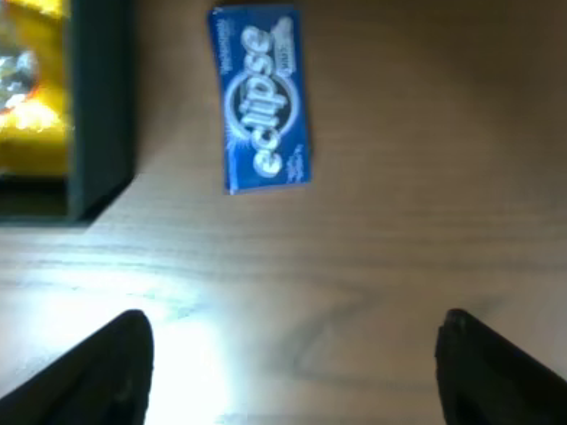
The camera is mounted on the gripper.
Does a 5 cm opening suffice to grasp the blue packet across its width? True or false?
True

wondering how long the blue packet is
7.5 cm

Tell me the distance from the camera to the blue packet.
19.3 cm

